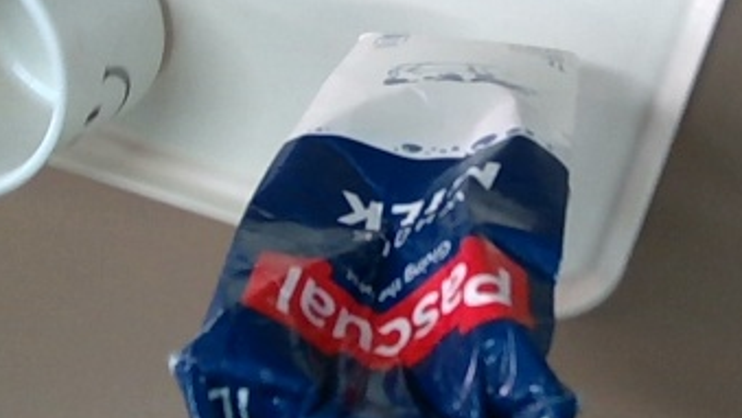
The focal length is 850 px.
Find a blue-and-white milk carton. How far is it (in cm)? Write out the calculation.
Location: (399, 283)
Edge pixels: (204, 322), (554, 322)
Size in the image = 554 - 204 = 350 px
Physical size ≈ 4.6 cm
Depth = focal length × physical size / size in the image = 850 × 4.6 / 350 = 11.2 cm
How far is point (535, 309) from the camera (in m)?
0.11
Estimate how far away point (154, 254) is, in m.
0.40
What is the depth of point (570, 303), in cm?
36.4
